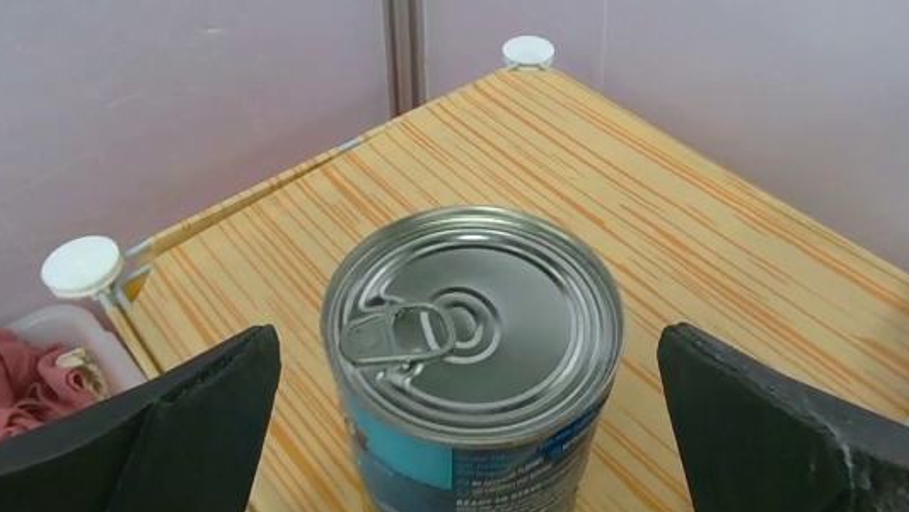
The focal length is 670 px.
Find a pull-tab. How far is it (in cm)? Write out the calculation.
Pixel: (370, 340)
Endpoints: (339, 339), (455, 328)
Size in the image = √((455 - 339)² + (339 - 328)²) = 117 px
True size ≈ 3.2 cm
Depth = focal length × true size / size in the image = 670 × 3.2 / 117 = 18.3 cm
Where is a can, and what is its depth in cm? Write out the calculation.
Pixel: (473, 323)
Endpoints: (347, 426), (617, 360)
Size in the image = √((617 - 347)² + (426 - 360)²) = 278 px
True size ≈ 7.6 cm
Depth = focal length × true size / size in the image = 670 × 7.6 / 278 = 18.3 cm
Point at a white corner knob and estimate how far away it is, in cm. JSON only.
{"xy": [82, 267], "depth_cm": 32.5}
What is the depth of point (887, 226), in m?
0.44
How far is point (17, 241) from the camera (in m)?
0.53
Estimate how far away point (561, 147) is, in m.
0.40
